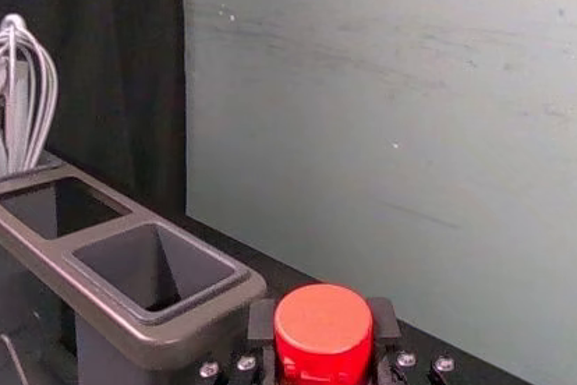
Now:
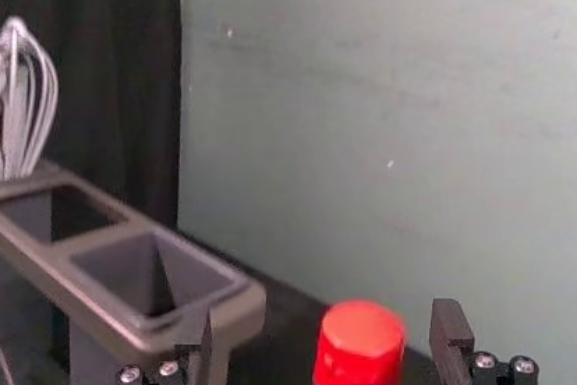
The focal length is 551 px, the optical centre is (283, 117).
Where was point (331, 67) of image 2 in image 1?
[333, 51]
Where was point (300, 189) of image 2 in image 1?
[306, 173]
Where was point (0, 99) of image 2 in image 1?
[1, 94]
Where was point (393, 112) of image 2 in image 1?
[397, 94]
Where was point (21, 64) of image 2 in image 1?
[20, 59]
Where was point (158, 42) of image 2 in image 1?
[160, 30]
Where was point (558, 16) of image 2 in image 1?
out of view
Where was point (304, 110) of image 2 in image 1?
[308, 95]
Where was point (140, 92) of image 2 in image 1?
[144, 80]
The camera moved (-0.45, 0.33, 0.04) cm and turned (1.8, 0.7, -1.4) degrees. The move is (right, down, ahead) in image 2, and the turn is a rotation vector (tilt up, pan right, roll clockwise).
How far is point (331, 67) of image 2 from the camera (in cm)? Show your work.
In image 1: (333, 51)
Lens distortion: small
Without the rotation = (333, 51) rotated by (-1.8, -0.7, 1.4) degrees = (327, 70)
Parallax in x = 327 - 331 = -4 px, too small to triangulate
Estimated depth ≈ 81.2 cm
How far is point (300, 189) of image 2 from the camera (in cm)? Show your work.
In image 1: (306, 173)
Lens distortion: small
Without the rotation = (306, 173) rotated by (-1.8, -0.7, 1.4) degrees = (298, 191)
Parallax in x = 298 - 300 = -2 px, too small to triangulate
Estimated depth ≈ 89.3 cm
